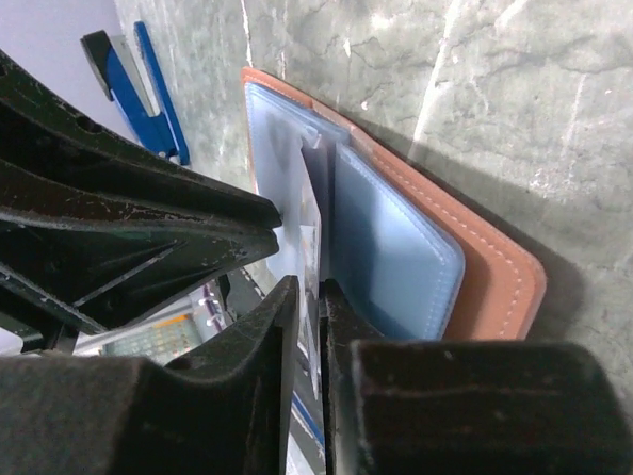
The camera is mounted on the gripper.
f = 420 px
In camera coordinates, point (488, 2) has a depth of 3 in.
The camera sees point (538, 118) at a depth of 3 in.
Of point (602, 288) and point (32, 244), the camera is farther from point (32, 244).
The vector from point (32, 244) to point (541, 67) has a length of 6 in.
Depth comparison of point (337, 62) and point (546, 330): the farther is point (337, 62).
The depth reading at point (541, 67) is 3 in.
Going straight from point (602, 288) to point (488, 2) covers 2 in.
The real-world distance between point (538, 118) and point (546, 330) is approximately 2 in.
